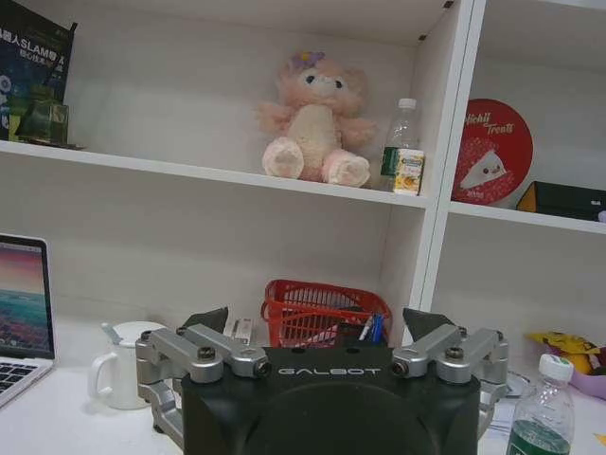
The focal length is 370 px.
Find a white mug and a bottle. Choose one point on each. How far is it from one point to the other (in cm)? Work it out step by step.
White mug: pixel (123, 375), depth ≈ 50.4 cm
Bottle: pixel (536, 425), depth ≈ 43.0 cm
Offset across the image ≈ 51.9 cm
Depth offset = 50.4 - 43.0 = 7.4 cm
Total distance = √(offset across the image² + depth offset²) = √(51.9² + 7.4²) = 52.4 cm
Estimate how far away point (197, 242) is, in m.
0.873
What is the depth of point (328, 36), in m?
0.812
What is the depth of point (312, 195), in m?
0.857
